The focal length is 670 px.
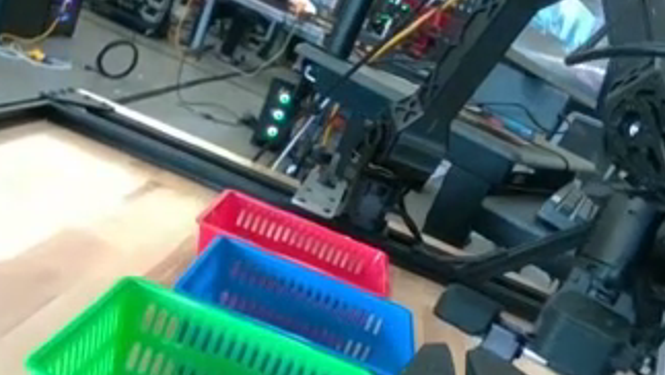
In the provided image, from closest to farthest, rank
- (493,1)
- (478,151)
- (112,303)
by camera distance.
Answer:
(112,303) < (493,1) < (478,151)

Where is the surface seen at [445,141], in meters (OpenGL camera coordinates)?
(0.123, 0.049, -0.720)

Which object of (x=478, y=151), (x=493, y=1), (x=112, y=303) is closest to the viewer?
(x=112, y=303)

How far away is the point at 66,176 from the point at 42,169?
2.1 centimetres

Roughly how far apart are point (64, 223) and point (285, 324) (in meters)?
0.20

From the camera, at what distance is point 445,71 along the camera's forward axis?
2.235 feet

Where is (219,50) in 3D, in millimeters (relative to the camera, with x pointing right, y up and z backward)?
(-669, 815, -4226)

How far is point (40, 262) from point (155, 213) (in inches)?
6.44

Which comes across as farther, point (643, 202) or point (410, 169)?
point (410, 169)

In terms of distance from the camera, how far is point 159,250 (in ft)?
1.91

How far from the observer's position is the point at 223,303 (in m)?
0.50

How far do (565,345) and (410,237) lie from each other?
0.44 metres

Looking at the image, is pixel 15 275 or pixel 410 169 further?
pixel 410 169

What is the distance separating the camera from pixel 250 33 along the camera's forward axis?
4.19m

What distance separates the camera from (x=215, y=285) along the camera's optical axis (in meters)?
0.49

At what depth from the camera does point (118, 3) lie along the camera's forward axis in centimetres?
418.9

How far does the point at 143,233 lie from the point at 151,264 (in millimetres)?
56

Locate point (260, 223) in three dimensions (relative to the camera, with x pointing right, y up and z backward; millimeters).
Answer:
(-62, -33, -603)

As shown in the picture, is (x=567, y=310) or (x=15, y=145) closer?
(x=567, y=310)

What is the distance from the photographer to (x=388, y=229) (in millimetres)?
810

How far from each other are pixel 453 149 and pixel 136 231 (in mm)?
468

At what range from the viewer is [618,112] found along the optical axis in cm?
42.2

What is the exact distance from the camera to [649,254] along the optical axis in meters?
0.40
